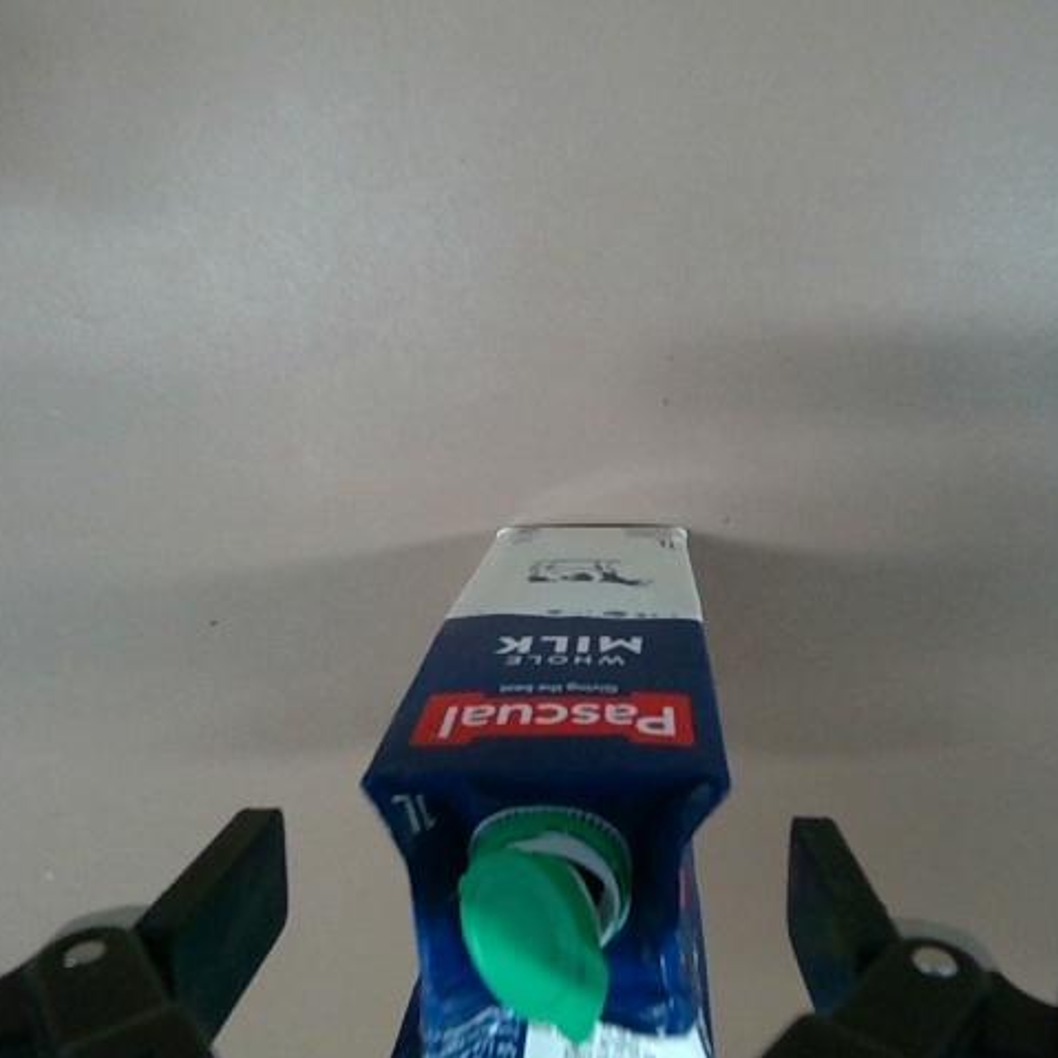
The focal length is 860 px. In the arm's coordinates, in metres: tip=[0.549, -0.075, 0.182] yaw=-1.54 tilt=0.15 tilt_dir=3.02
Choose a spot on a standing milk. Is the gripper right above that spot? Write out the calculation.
Standing milk: at (553, 849)
Going straight down, the gripper lands at: (538, 863)
Gap right in the picture ≈ 0.003 m
Gap up in the picture ≈ 0.010 m
Picture right, in the arm's axes = (cos(yaw), sin(yaw)) = (cos(-1.54), sin(-1.54)) = (0.031, -1.000)
Picture up, in the arm's axes = (-sin(yaw), cos(yaw)) = (1.000, 0.031)
Move = gap right * picture right + gap up * picture up = 0.003 * (0.031, -1.000) + 0.010 * (1.000, 0.031) = (0.010, -0.003) m
New position = tip + move = (0.549, -0.075) + (0.010, -0.003) = (0.559, -0.078) m
Distance to move = sqrt(0.010^2 + (-0.003)^2) = 0.010 m
Lined up (within 0.02 m)? 0.010 < 0.02, so yes
